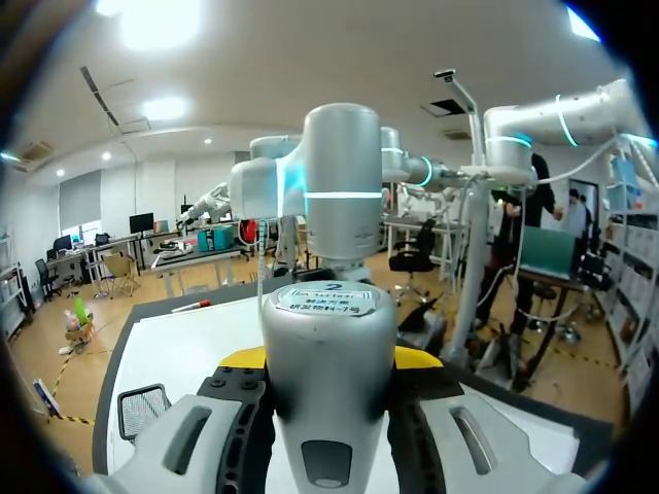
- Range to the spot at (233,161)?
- 4.481 meters
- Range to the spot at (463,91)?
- 0.583 meters
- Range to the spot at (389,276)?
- 3.169 meters
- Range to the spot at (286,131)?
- 3.880 meters
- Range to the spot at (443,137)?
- 3.740 meters
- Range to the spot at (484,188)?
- 0.748 meters
